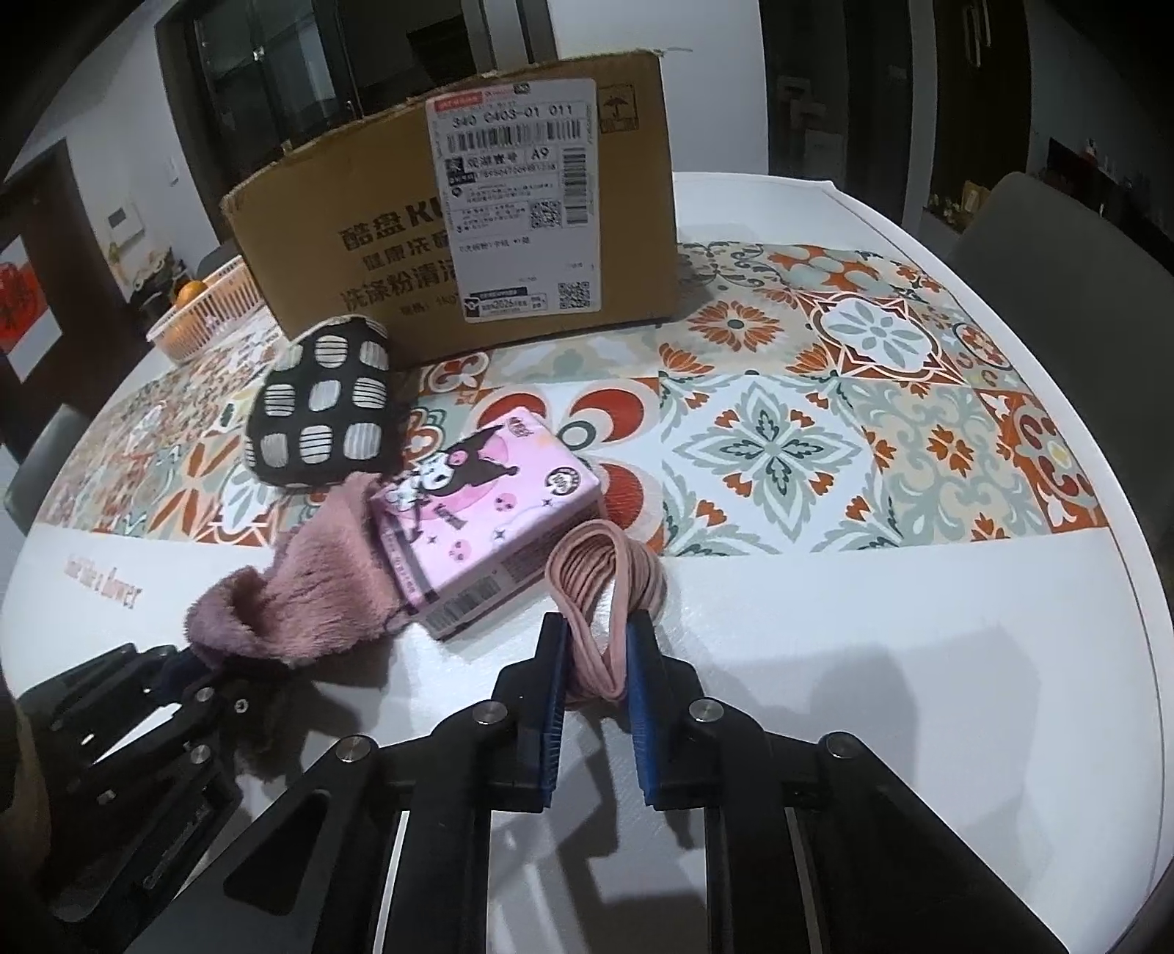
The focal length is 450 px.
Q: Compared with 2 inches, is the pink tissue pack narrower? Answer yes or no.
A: No.
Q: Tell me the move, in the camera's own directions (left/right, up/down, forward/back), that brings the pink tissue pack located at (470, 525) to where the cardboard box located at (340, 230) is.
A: 3.5 inches left / 5.6 inches up / 1.3 inches forward.
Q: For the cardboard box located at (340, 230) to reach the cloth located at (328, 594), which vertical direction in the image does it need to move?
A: Down.
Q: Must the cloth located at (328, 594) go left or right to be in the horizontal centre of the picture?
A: Right.
